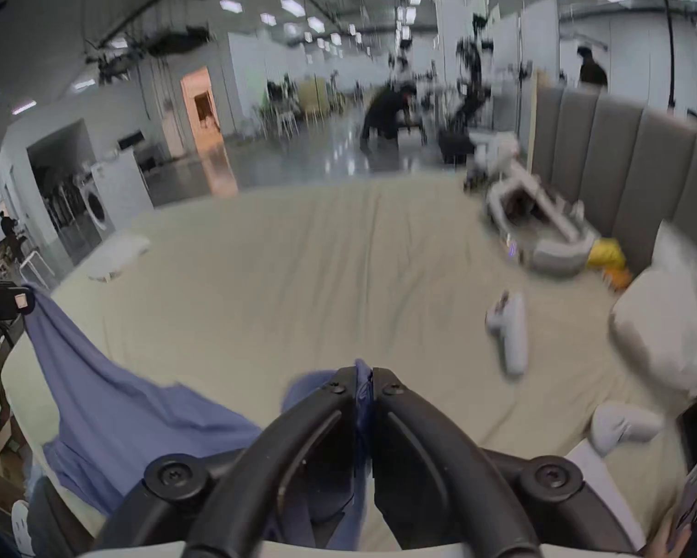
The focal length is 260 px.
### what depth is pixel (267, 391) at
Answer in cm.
33.6

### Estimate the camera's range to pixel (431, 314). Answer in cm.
39.6

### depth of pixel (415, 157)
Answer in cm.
261.0

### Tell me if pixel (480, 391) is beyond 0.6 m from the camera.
no

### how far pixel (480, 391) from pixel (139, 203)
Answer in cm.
317.9

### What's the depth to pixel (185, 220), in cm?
86.5

